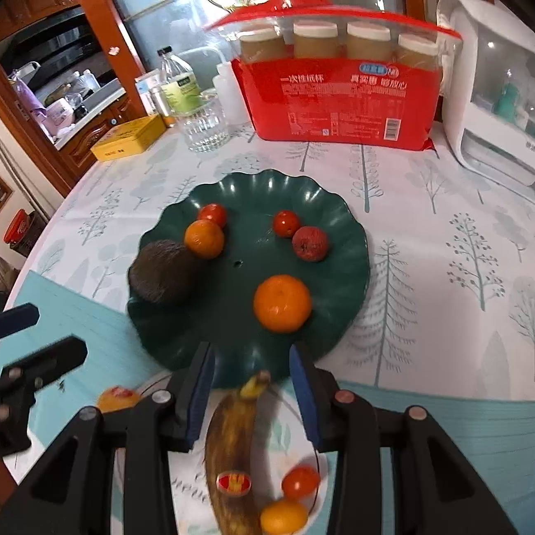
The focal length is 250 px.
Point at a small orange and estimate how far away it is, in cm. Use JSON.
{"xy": [281, 301], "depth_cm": 18.5}
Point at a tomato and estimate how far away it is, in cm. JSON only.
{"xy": [302, 480], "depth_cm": 13.3}
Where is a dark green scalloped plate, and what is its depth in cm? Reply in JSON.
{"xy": [217, 315], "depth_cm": 22.8}
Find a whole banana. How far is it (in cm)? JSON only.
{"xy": [229, 439], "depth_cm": 14.7}
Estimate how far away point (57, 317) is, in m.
0.287
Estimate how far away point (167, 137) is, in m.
0.458
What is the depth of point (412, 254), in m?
0.218
